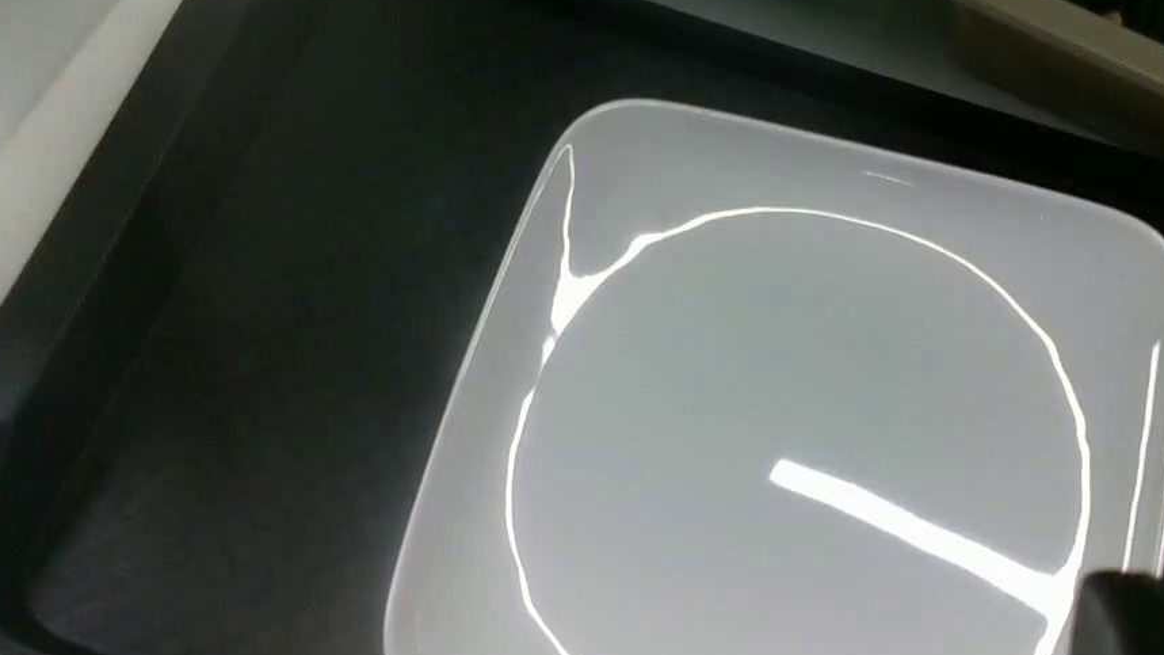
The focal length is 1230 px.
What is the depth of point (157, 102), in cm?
43.8
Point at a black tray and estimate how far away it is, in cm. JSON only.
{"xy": [195, 407], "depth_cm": 43.1}
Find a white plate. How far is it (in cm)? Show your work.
Location: (809, 441)
Edges: (448, 406), (1143, 570)
Size in the image = √((1143 - 448)² + (570 - 406)²) = 714 px
Physical size ≈ 23.9 cm
Distance = focal length · physical size / size in the image = 1230 · 23.9 / 714 = 41.2 cm
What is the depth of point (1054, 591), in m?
0.407
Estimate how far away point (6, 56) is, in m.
0.445
